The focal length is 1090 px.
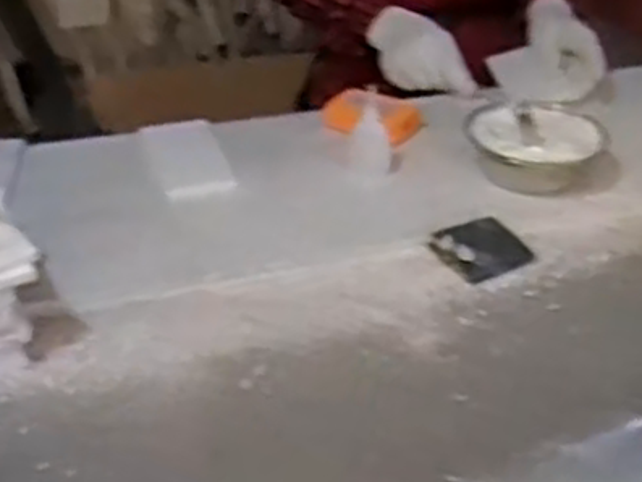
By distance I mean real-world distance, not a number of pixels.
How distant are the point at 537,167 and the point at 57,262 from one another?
50.1cm

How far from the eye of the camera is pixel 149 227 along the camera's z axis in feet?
3.664

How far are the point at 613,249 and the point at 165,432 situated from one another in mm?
503

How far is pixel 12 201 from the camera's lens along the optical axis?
1.114 meters

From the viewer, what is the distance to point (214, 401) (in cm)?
86.6

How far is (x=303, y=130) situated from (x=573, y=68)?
374 mm

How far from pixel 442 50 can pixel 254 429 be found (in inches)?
27.33

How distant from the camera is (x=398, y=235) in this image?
1.125 metres

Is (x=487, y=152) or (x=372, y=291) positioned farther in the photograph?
(x=487, y=152)

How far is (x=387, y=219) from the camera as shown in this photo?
1141 millimetres

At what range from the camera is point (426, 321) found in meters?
0.966

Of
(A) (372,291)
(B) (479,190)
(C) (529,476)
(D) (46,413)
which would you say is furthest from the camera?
(B) (479,190)

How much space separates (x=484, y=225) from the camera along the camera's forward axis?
3.577ft

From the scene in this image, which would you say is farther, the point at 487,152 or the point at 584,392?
the point at 487,152

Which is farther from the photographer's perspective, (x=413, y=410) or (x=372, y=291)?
(x=372, y=291)

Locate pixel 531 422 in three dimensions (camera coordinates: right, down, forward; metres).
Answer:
(0.170, 0.147, 0.868)

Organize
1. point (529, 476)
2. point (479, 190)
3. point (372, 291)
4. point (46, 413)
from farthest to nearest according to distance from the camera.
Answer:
point (479, 190), point (372, 291), point (46, 413), point (529, 476)

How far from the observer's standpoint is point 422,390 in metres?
0.893

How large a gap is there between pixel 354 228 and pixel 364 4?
19.27 inches

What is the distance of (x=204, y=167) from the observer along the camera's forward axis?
47.62 inches

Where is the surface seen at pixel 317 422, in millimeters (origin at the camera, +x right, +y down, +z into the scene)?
(-2, 143, 850)

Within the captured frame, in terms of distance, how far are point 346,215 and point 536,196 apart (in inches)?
7.99

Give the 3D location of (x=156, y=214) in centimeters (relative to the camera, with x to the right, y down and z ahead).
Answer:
(-17.1, -2.8, 113.5)
